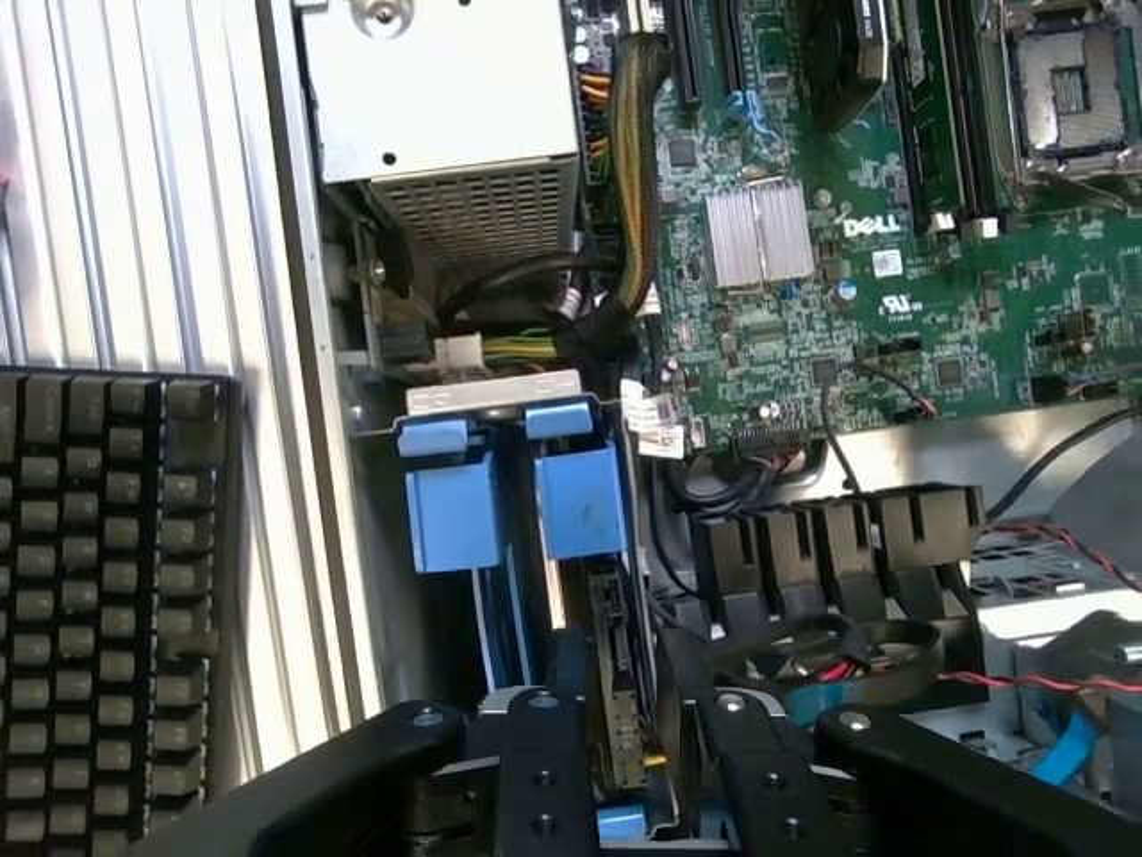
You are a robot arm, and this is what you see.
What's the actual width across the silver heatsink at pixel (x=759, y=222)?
It's about 4 centimeters across.

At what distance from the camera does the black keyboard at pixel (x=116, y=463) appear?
Estimated at 30 centimeters.

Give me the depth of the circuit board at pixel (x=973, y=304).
Close to 32 centimeters.

